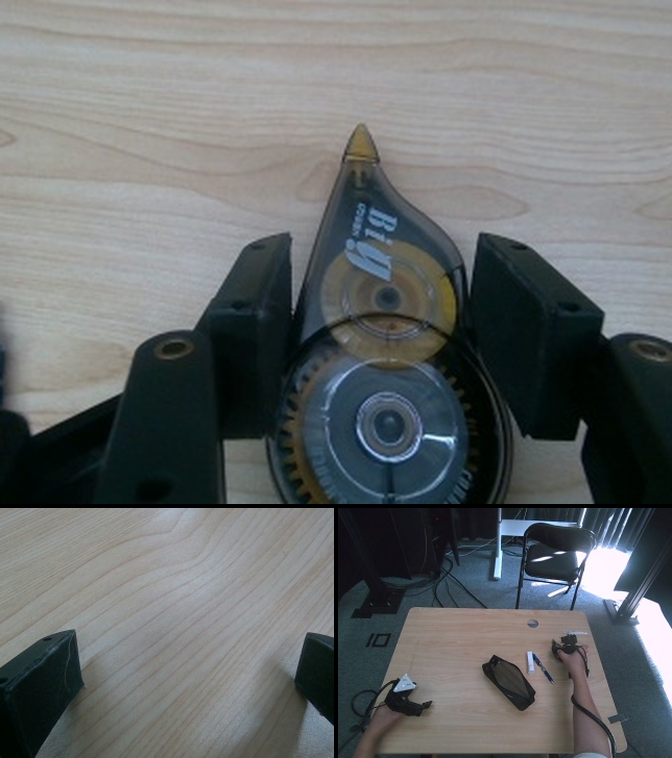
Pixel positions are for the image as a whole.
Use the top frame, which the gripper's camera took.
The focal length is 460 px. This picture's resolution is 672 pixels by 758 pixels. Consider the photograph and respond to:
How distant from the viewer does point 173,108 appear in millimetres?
151

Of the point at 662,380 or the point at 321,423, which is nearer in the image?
the point at 662,380

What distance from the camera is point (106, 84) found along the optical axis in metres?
0.157

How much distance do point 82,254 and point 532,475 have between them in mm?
126

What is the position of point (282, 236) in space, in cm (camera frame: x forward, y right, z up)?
(10.6, -1.2, 0.4)

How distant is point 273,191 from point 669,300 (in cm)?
10.6

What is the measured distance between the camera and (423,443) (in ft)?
0.255

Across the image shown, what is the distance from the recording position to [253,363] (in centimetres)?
7.3

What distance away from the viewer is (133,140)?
0.146m

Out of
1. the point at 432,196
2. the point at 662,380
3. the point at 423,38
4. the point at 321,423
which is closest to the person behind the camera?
the point at 662,380

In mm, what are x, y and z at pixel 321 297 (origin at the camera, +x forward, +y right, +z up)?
(88, -3, -9)

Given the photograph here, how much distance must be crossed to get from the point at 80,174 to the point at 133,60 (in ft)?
0.162

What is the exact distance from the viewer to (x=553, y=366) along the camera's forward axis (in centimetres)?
7.1

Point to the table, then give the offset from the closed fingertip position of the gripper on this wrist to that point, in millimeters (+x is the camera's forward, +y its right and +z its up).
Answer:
(524, 95), offset (29, 49, 55)

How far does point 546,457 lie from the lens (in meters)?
0.094

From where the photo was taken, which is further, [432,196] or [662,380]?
[432,196]

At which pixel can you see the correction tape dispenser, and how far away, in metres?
[377,347], 0.083 metres

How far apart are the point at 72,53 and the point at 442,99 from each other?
0.134 metres

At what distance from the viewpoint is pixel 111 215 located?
0.135 metres
